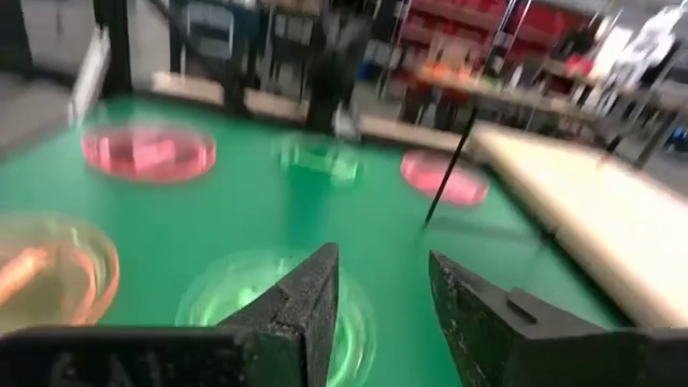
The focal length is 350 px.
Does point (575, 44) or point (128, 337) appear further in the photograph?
point (575, 44)

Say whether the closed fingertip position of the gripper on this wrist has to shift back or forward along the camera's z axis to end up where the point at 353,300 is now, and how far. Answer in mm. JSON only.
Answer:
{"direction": "forward", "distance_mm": 210}

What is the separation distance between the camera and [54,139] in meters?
0.43

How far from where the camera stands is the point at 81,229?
0.30 metres

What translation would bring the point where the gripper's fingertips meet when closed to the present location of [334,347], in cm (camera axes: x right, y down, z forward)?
(-1.9, 9.8, 15.5)

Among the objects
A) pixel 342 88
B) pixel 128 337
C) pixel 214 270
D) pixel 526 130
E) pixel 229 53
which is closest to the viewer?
pixel 128 337

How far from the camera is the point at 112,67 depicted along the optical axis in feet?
1.82

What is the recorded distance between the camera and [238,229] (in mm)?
374

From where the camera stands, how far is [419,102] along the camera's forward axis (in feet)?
9.08

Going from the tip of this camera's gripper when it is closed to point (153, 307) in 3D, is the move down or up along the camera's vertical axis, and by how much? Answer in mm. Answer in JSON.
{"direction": "down", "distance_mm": 69}

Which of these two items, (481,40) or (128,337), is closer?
(128,337)

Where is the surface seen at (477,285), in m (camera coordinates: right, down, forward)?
(0.029, 0.020, 0.076)

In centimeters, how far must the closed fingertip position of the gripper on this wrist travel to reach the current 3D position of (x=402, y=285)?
26.6

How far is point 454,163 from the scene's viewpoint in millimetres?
444

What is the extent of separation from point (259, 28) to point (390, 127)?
6.557 feet

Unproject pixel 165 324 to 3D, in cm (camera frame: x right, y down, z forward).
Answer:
(-13.5, 9.6, 25.7)

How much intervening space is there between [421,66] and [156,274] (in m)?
3.01

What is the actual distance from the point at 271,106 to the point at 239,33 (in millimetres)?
1966

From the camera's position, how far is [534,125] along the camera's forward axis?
3205 millimetres

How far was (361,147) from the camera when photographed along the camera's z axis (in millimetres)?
652

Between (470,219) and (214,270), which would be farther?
(470,219)

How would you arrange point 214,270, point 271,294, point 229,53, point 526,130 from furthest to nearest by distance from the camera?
1. point 526,130
2. point 229,53
3. point 214,270
4. point 271,294

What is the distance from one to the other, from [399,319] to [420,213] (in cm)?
21.3

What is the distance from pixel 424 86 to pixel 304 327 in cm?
313.2

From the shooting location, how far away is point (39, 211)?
1.054 feet

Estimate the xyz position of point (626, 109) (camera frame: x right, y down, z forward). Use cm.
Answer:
(238.5, -72.9, 292.5)

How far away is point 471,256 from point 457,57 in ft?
9.63
